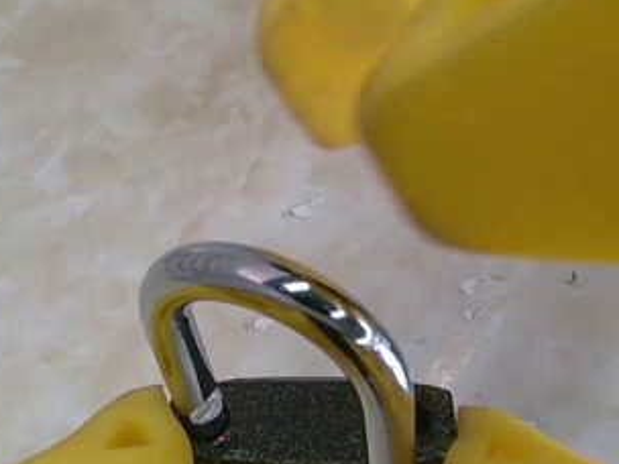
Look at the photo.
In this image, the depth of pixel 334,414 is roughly 9.1 cm.
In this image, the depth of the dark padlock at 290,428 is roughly 9.0 cm.
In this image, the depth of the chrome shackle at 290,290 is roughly 8.8 cm.
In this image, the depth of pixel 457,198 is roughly 5.7 cm.
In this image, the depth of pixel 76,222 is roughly 31.4 cm.
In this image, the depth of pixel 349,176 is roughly 33.8 cm.
